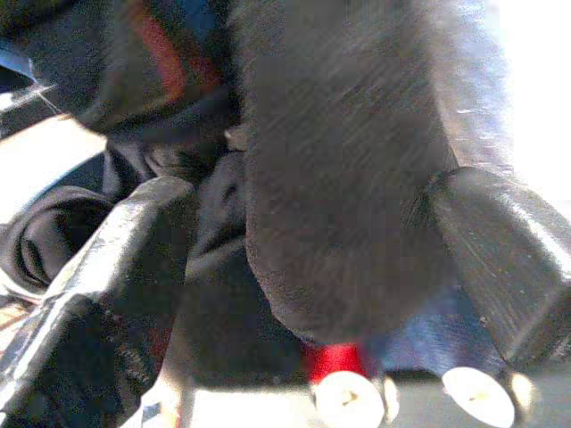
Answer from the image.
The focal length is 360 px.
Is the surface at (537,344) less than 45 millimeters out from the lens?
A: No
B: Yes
A
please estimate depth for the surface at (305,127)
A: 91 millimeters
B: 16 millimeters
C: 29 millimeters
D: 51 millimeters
A
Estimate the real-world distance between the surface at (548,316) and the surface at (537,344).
7 millimeters
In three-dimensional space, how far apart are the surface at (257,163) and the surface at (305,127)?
15 millimeters
